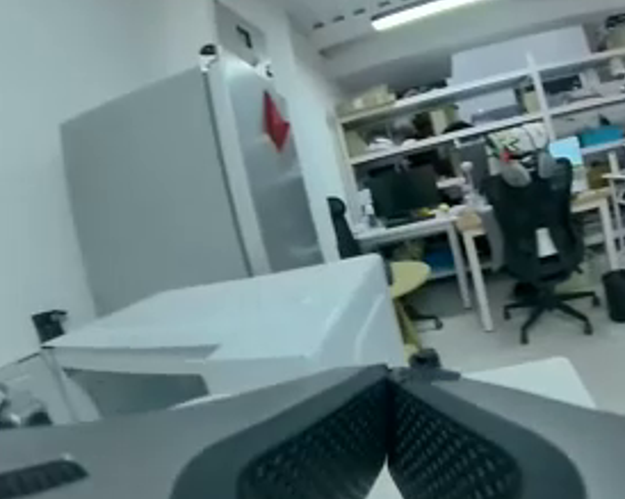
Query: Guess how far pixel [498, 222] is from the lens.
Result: Its depth is about 183cm.
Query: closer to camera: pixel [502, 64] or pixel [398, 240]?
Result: Pixel [398, 240] is nearer.
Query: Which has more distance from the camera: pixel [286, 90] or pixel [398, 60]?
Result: My answer is pixel [398, 60].
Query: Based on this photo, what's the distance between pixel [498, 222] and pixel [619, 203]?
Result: I'd say 186cm.
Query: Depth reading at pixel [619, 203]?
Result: Pixel [619, 203] sits about 241cm away.
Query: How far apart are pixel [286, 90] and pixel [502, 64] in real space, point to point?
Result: About 319cm, straight-line.
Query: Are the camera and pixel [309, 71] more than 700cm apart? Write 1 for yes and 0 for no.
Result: 0
